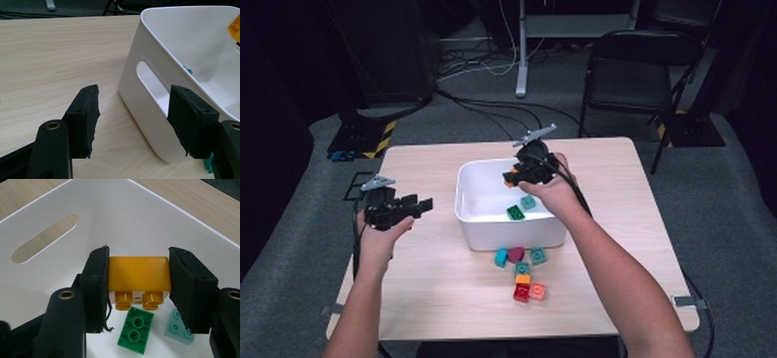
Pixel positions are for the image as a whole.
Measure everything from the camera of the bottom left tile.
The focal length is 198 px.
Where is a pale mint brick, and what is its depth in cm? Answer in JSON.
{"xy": [177, 327], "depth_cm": 23.4}
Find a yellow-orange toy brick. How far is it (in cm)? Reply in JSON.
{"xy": [138, 274], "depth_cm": 9.5}
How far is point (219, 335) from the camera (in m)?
0.07
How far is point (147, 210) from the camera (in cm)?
20.0
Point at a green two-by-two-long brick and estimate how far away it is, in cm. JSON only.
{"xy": [136, 327], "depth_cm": 23.5}
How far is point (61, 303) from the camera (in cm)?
6.4
